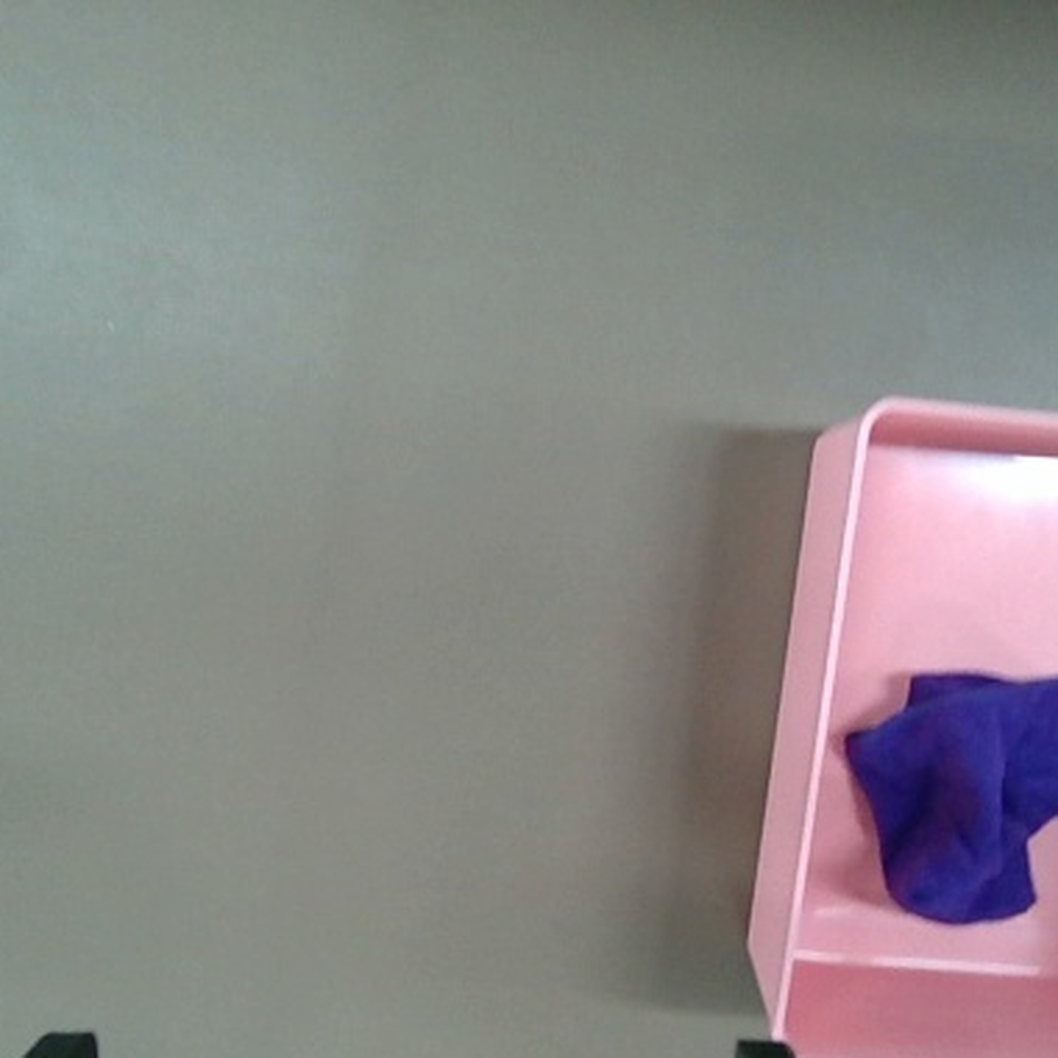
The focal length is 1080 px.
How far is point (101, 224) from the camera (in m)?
0.545
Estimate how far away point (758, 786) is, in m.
0.605
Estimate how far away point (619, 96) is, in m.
0.533
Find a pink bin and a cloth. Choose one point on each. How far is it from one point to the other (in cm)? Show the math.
Pink bin: pixel (800, 836), depth ~ 52.3 cm
Cloth: pixel (995, 792), depth ~ 57.1 cm
Difference across the image ~ 11.9 cm
Depth difference = 57.1 - 52.3 = 4.8 cm
Distance = sqrt(difference across the image**2 + depth difference**2) = sqrt(11.9**2 + 4.8**2) = 12.8 cm
